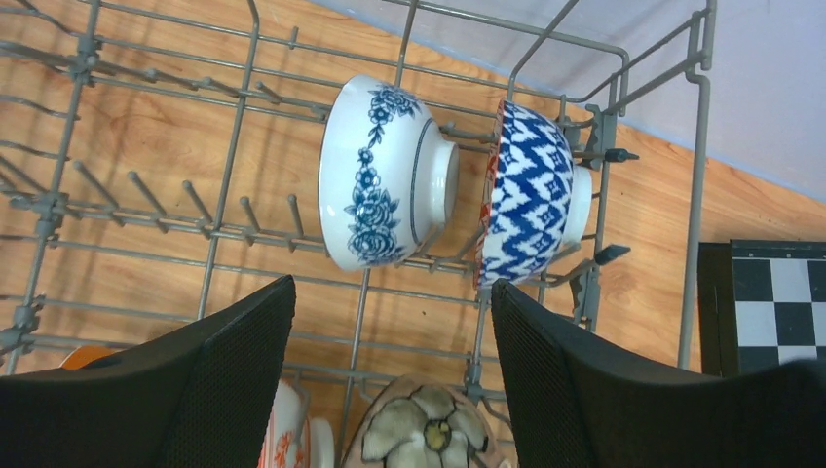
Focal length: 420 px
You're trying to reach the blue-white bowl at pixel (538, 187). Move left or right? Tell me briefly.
Right, no doubt.

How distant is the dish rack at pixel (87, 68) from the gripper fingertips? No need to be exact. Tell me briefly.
It's 29 cm.

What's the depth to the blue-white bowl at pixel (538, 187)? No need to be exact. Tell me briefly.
Approximately 21 cm.

